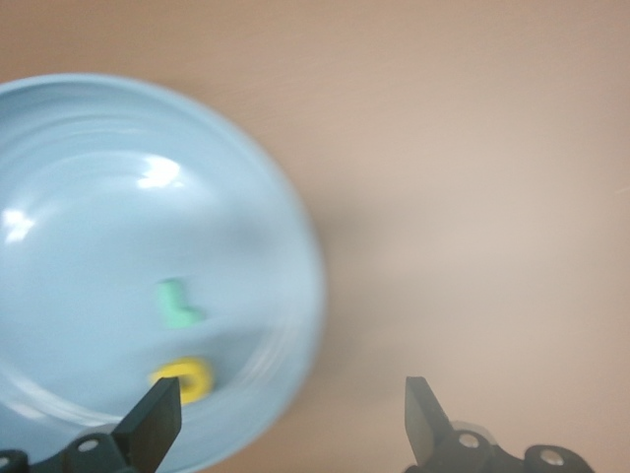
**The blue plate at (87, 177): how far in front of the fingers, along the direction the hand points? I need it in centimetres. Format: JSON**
{"value_cm": 2.3}

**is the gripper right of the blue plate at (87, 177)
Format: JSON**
{"value": true}

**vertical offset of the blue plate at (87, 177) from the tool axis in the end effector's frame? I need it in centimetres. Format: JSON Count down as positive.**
{"down_cm": -9.0}

